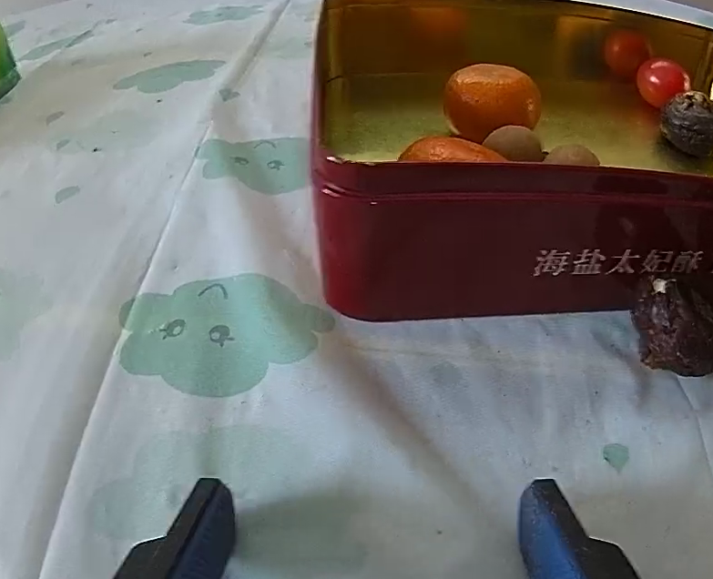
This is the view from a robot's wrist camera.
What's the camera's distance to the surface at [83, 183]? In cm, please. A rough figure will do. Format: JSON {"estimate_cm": 23}
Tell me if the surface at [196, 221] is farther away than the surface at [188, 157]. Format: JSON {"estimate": false}
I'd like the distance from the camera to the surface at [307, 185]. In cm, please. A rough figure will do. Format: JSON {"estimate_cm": 21}
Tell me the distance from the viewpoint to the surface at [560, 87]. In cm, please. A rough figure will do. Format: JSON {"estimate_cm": 28}
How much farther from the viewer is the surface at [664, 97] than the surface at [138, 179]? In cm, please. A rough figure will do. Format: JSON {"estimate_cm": 4}
